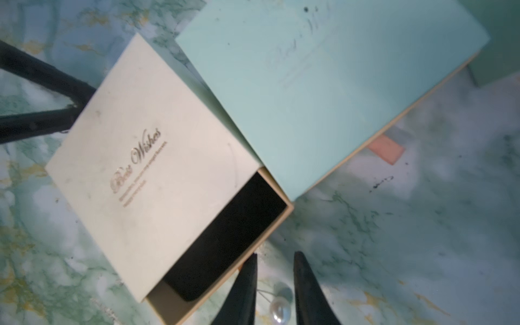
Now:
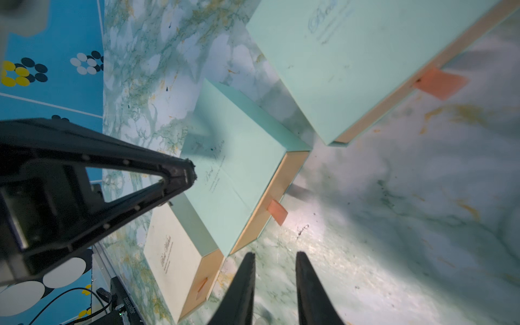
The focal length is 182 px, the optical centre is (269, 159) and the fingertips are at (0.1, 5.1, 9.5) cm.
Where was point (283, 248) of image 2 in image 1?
[341, 204]
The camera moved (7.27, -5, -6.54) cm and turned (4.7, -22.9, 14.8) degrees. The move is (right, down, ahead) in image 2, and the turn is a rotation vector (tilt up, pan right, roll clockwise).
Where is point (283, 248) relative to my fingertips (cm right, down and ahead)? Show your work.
Same point in image 1: (341, 204)
Lens distortion: small
Without the rotation = (341, 204) rotated by (-4.7, 22.9, -14.8) degrees = (467, 199)
Disparity in x = 467 - 283 = 184 px
Pixels from centre = 467 - 269 = 198 px
Depth = (focal length * move right - pixels from centre * move ahead) / disparity = (182 * 7.27 - 198 * (-6.54)) / 184 = (1323.14 - (-1294.92)) / 184 = 2618.06 / 184 = 14.2 cm
Right of the camera ≈ 1.1 cm
Down from the camera ≈ 6.5 cm
From the fingertips = (right, down, depth) - fingertips = (1.1, 6.5, 14.2) - (0.1, 5.1, 9.5) = (1.0, 1.4, 4.7) cm
Between the fingers? no
